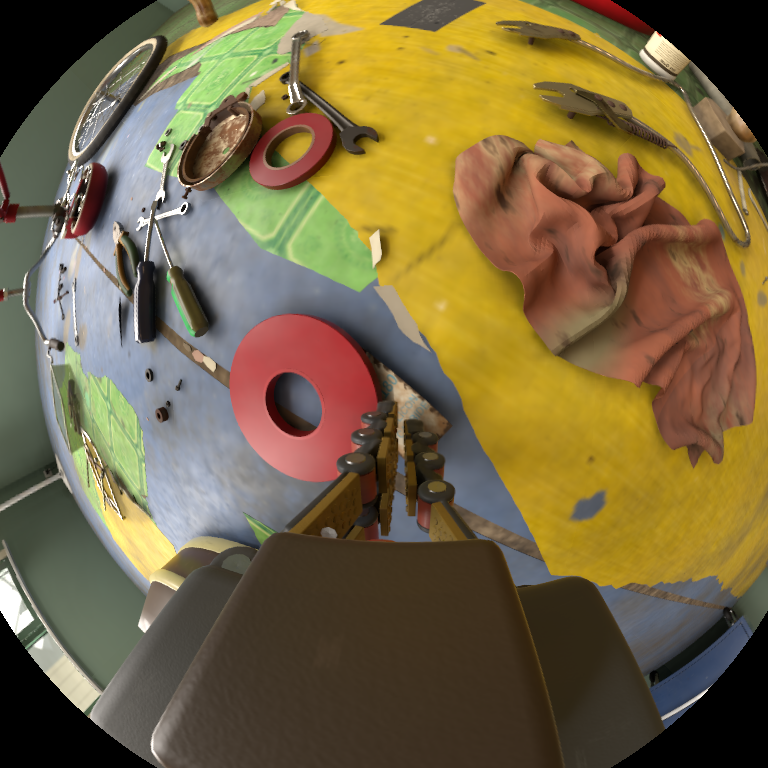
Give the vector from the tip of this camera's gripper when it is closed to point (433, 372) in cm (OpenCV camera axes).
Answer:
(2.5, -4.5, 2.6)

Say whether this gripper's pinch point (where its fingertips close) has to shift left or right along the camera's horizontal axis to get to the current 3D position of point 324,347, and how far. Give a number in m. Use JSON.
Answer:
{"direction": "left", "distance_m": 0.052}

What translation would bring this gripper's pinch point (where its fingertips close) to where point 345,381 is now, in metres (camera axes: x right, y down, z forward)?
(-0.037, -0.038, 0.023)

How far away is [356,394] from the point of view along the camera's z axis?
188 millimetres

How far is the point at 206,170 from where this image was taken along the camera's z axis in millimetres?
180

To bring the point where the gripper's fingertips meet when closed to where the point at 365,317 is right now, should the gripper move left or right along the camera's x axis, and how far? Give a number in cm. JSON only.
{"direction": "left", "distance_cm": 2.4}

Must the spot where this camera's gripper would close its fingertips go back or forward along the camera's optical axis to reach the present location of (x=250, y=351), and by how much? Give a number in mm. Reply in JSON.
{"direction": "forward", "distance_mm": 37}

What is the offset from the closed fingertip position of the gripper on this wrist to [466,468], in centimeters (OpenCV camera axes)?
(5.6, 3.1, 3.7)

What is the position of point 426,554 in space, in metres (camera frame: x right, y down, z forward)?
(0.005, 0.020, 0.027)

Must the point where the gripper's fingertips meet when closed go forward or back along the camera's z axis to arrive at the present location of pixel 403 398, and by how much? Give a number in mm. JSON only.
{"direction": "forward", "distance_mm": 24}

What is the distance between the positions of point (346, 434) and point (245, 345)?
11.2 centimetres

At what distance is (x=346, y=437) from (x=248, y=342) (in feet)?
0.366

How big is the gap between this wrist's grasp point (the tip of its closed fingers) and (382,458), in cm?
6.4

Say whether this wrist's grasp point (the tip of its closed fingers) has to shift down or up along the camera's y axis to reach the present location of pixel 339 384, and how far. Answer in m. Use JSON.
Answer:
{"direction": "up", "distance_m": 0.036}

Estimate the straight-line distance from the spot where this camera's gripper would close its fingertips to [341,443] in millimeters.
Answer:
56

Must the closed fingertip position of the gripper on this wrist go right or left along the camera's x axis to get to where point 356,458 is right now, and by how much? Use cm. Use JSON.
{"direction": "left", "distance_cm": 2.1}

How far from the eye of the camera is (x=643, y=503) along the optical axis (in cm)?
16.9

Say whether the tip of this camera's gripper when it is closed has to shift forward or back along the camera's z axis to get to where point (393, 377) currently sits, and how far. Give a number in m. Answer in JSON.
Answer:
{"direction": "forward", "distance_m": 0.022}

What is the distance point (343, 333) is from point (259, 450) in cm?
13.6

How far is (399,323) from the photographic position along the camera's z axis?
187mm
